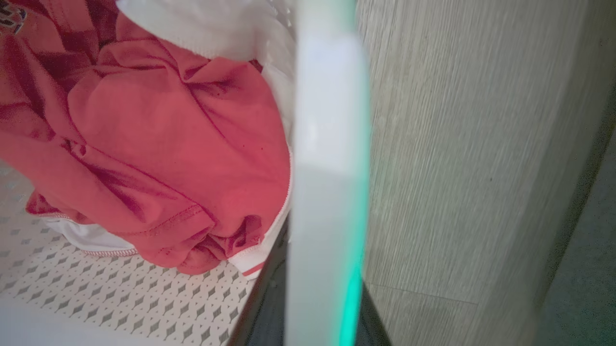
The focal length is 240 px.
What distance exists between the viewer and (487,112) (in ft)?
0.62

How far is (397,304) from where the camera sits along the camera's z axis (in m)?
0.25

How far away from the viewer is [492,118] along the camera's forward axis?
19.0 cm

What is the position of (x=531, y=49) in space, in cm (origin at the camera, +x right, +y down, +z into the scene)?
(17.7, -9.7, 18.3)

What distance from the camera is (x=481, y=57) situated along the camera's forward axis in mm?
187

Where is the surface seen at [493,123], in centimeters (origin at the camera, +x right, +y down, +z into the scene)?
(15.0, -3.9, 19.1)

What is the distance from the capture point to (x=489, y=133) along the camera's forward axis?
19.2 cm

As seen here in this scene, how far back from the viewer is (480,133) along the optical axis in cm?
19.2

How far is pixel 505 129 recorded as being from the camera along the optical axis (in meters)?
0.19

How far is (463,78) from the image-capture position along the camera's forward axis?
0.19m

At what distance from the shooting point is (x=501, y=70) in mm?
184
